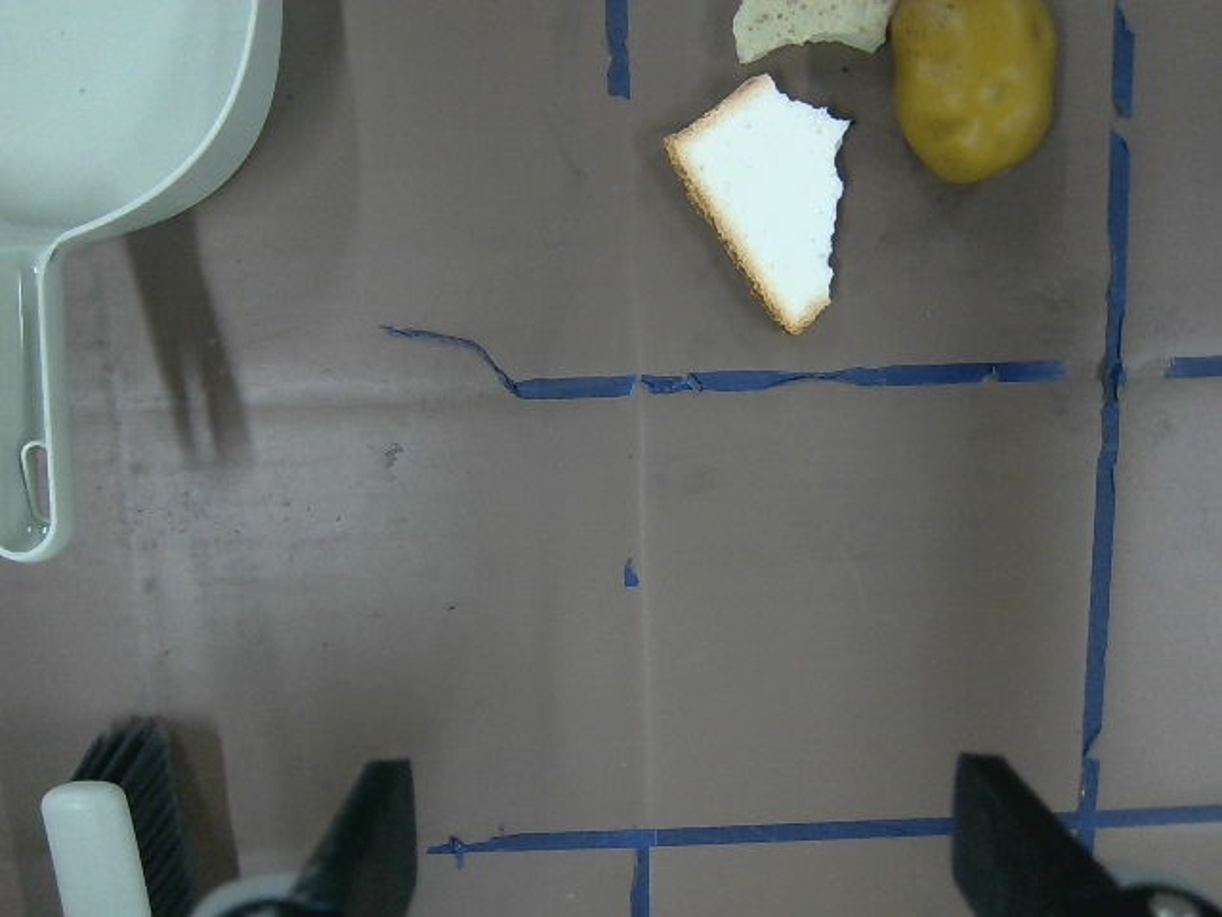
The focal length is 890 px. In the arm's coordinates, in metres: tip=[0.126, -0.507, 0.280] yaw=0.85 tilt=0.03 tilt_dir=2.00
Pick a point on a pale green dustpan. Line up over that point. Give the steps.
Pale green dustpan: at (134, 100)
Spot straight below the gripper: (633, 527)
Offset right in the image ≈ -0.227 m
Offset up in the image ≈ 0.207 m
Image right, in the arm's axes = (cos(yaw), sin(yaw)) = (cos(0.85), sin(0.85)) = (0.660, 0.751)
Image up, in the arm's axes = (-sin(yaw), cos(yaw)) = (-0.751, 0.660)
Move = offset right · image right + offset up · image up = -0.227 · (0.660, 0.751) + 0.207 · (-0.751, 0.660) = (-0.305, -0.034) m
Goal = tip + move = (0.126, -0.507) + (-0.305, -0.034) = (-0.179, -0.541) m
Distance to move = √((-0.305)² + (-0.034)²) = 0.307 m
Lined up before the move (within 0.02 m)? 0.307 ≥ 0.02, so no
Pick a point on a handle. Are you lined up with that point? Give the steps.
Handle: at (35, 453)
Spot straight below the gripper: (633, 527)
Offset right in the image ≈ -0.253 m
Offset up in the image ≈ 0.048 m
Image right, in the arm's axes = (cos(yaw), sin(yaw)) = (cos(0.85), sin(0.85)) = (0.660, 0.751)
Image up, in the arm's axes = (-sin(yaw), cos(yaw)) = (-0.751, 0.660)
Move = offset right · image right + offset up · image up = -0.253 · (0.660, 0.751) + 0.048 · (-0.751, 0.660) = (-0.203, -0.158) m
Goal = tip + move = (0.126, -0.507) + (-0.203, -0.158) = (-0.077, -0.665) m
Distance to move = √((-0.203)² + (-0.158)²) = 0.257 m
Lined up (within 0.02 m)? 0.257 ≥ 0.02, so no
